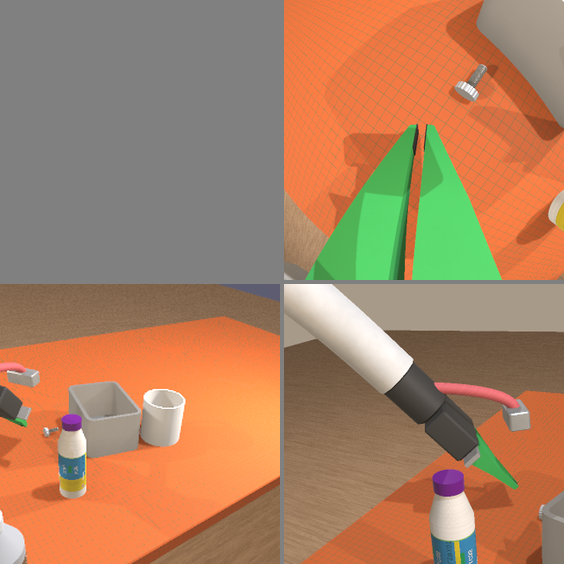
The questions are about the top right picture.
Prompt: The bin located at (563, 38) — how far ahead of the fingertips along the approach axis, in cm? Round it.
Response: 1 cm forward.

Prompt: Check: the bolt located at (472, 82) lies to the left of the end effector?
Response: no

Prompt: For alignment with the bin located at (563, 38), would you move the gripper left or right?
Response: Right, as far as I can tell.

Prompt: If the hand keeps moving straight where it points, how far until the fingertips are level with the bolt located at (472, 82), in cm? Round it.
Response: The bolt located at (472, 82) is 4 cm ahead.

